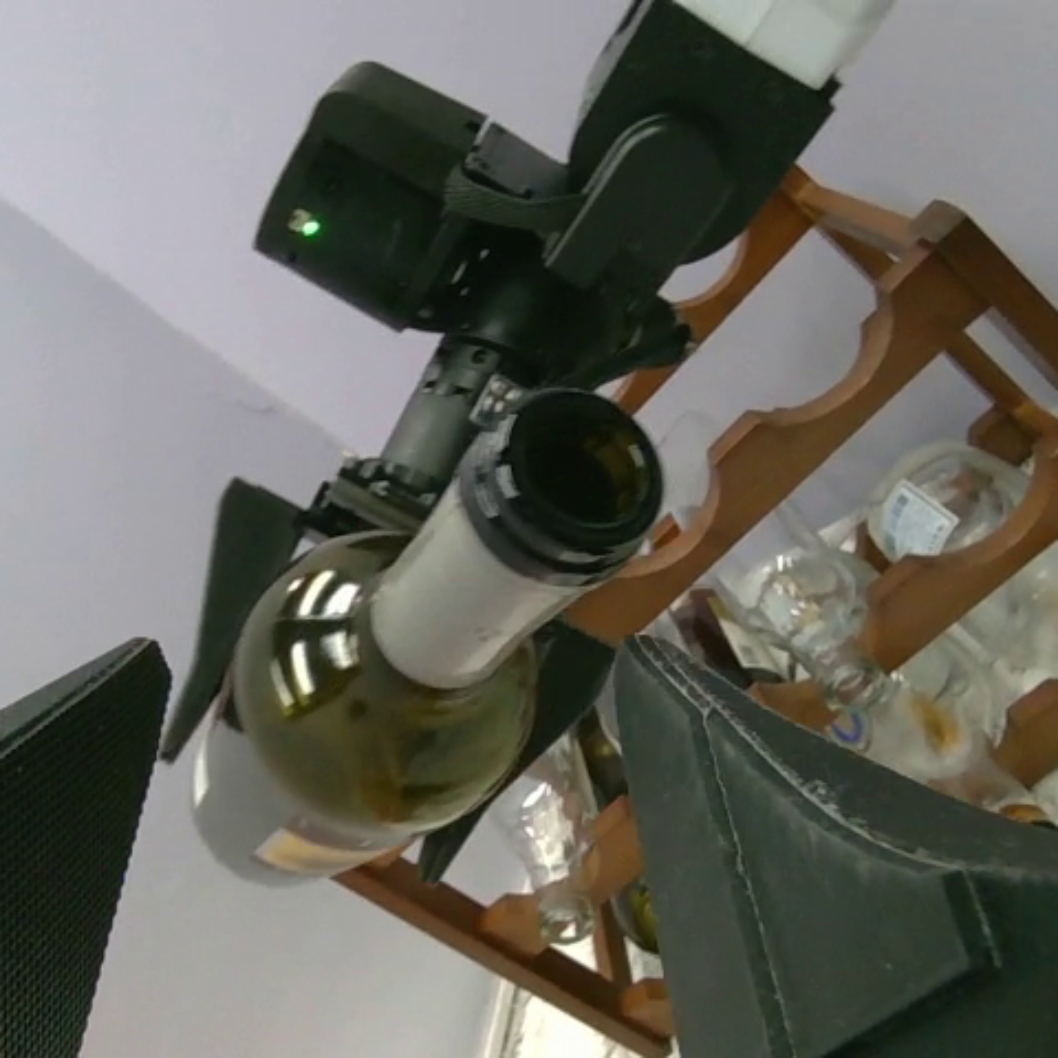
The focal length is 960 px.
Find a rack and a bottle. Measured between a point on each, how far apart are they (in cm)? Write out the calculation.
Rack: pixel (948, 281), depth ≈ 37.3 cm
Bottle: pixel (369, 726), depth ≈ 20.4 cm
Difference in the image plane ≈ 25.9 cm
Depth difference = 37.3 - 20.4 = 16.9 cm
Straight-line distance = sqrt(difference in the image plane^2 + depth difference^2) = sqrt(25.9^2 + 16.9^2) = 30.9 cm
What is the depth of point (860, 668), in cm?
43.4
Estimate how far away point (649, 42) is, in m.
0.252
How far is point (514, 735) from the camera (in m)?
0.223
